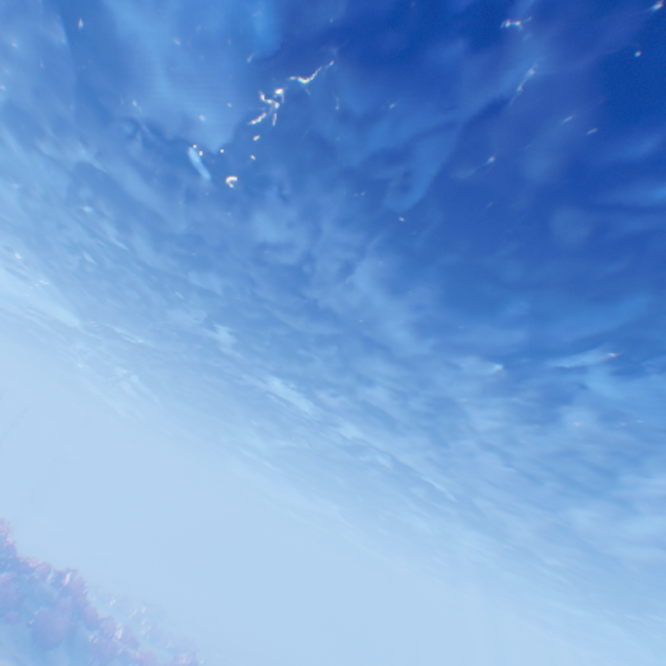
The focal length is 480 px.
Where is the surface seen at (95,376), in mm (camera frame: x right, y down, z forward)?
(-20285, 3572, 40804)

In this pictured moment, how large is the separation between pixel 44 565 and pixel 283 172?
16281 mm

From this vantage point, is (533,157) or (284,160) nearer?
(533,157)

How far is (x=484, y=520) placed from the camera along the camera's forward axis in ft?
94.6

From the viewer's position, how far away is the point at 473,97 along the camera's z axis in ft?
24.1

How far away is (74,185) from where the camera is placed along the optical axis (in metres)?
14.5

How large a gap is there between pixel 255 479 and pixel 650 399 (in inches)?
1772

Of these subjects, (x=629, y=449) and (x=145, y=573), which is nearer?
(x=629, y=449)

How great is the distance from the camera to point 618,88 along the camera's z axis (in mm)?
6515

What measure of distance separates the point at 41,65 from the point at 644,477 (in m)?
20.7

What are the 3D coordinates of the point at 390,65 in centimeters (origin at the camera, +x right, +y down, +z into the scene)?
(91, -430, 736)

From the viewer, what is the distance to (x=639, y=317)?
10.3 meters

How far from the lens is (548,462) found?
18.4 meters

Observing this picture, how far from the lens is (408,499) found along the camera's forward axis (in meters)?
31.9

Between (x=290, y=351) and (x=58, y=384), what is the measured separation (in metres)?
46.5

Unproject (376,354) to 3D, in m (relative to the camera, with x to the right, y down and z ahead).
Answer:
(1.41, 0.62, 16.36)

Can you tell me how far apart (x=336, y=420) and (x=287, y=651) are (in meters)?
43.5

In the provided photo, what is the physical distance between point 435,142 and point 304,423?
2067 centimetres

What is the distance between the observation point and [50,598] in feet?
56.8

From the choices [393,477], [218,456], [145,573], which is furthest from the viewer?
[145,573]

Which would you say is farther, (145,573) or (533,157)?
(145,573)

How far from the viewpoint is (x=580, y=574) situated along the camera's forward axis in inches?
1194

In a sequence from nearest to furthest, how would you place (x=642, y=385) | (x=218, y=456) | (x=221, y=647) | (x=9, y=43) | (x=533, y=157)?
(x=533, y=157) < (x=9, y=43) < (x=642, y=385) < (x=221, y=647) < (x=218, y=456)
